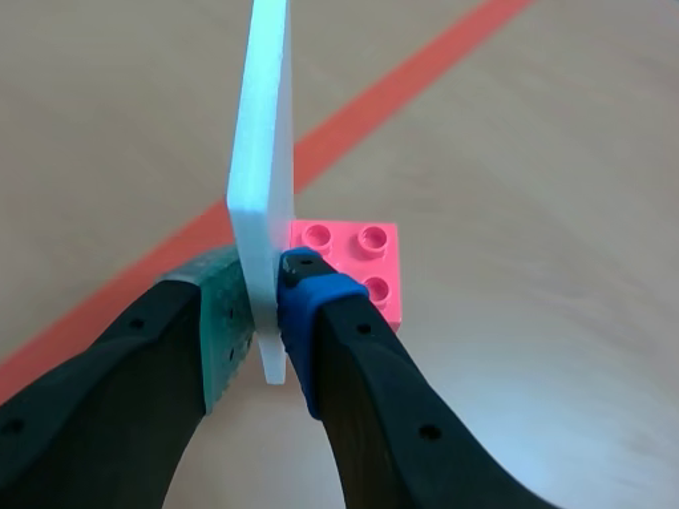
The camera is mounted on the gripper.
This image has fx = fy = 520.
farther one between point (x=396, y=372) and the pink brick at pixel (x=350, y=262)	The pink brick at pixel (x=350, y=262).
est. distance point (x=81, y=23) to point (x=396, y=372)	0.265 m.
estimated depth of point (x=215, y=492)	0.161 m.
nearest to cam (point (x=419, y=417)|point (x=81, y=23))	Point (x=419, y=417).
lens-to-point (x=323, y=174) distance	0.233 m.
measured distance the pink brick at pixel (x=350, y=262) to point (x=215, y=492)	0.085 m.
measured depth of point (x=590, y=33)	0.331 m.
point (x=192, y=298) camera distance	0.098 m.
